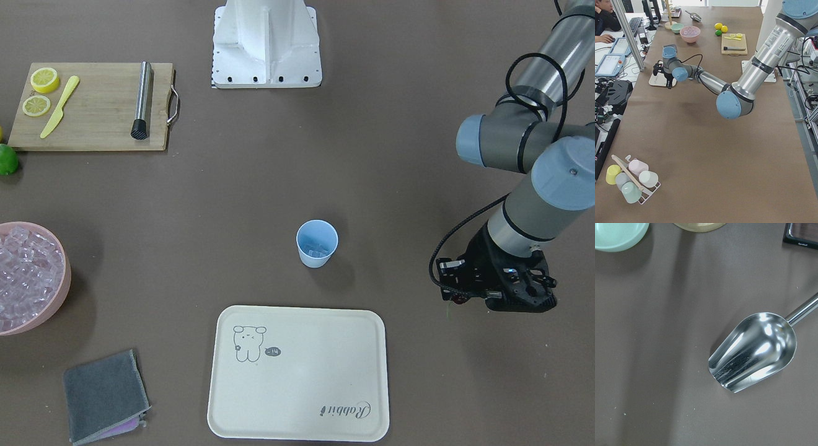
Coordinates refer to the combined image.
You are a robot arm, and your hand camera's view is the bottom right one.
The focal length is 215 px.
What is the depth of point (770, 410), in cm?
36.6
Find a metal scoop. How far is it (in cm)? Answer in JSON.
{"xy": [756, 351], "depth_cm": 34.4}
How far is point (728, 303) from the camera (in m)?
0.370
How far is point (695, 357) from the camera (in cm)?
36.6
